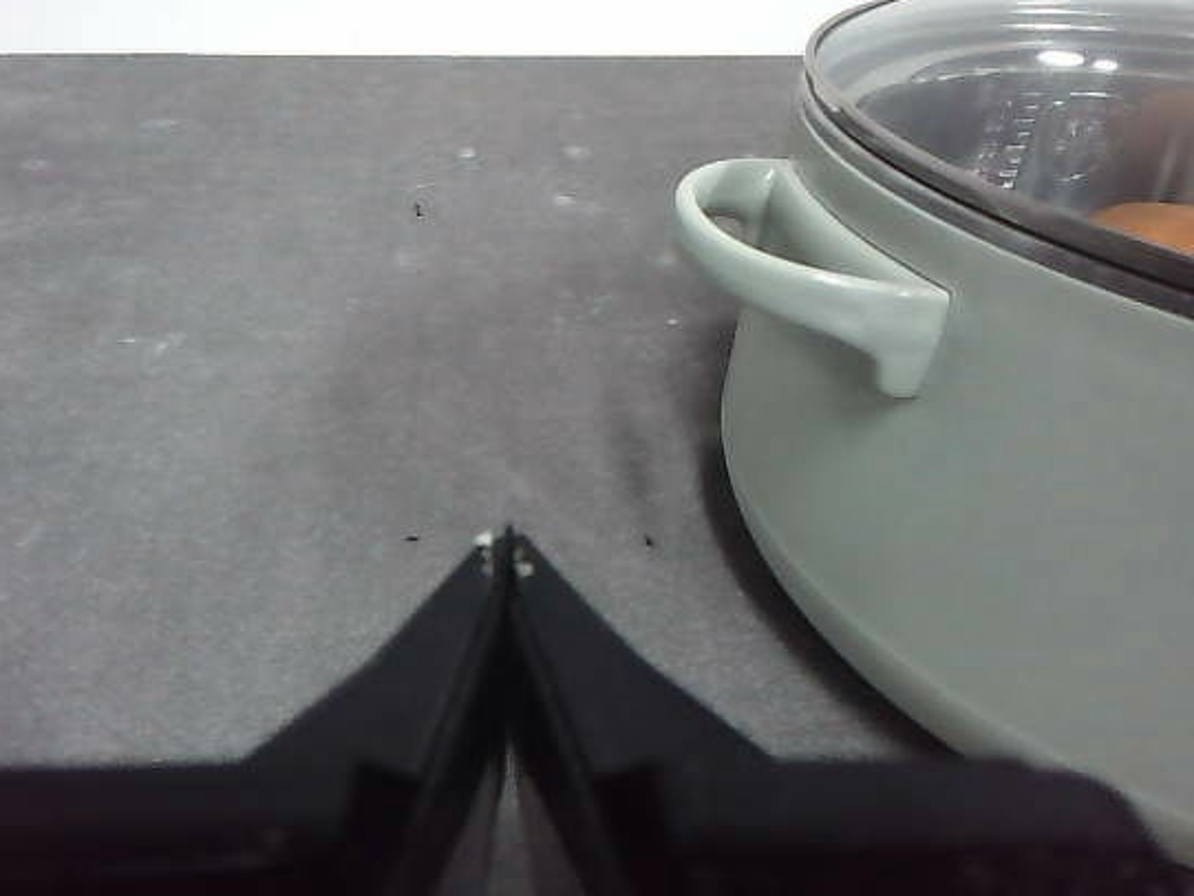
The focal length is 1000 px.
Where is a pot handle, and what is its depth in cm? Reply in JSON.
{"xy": [872, 305], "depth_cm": 19.3}
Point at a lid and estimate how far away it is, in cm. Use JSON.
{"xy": [1033, 91], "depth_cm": 31.9}
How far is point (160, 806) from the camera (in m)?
0.05
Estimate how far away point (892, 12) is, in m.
0.30
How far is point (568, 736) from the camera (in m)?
0.08
